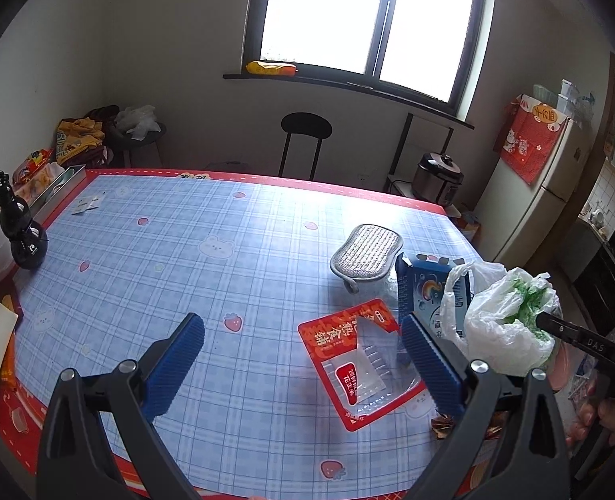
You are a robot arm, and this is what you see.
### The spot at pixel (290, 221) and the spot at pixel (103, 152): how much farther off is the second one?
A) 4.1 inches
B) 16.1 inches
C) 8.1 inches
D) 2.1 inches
C

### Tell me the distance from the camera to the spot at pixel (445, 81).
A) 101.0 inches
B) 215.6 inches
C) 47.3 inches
C

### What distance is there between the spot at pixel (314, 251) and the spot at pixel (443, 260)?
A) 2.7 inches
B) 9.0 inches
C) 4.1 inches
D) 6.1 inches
B

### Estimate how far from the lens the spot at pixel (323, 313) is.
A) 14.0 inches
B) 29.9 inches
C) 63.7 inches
A

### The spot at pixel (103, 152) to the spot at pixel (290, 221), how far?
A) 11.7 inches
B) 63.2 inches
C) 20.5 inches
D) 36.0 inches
D

